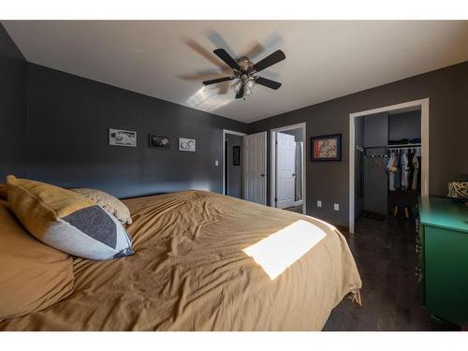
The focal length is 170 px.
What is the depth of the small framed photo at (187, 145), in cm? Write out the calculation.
Opposite edges: (178, 144), (195, 144)
Real size ≈ 34.4 cm
Size in pixels = 195 - 178 = 17 px
Depth = focal length * real size / size in pixels = 170 * 34.4 / 17 = 344.0 cm
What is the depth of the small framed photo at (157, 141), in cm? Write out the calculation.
Opposite edges: (148, 140), (169, 142)
Real size ≈ 37.1 cm
Size in pixels = sqrt((169 - 148)^2 + (142 - 140)^2) = 21 px
Depth = focal length * real size / size in pixels = 170 * 37.1 / 21 = 300.3 cm
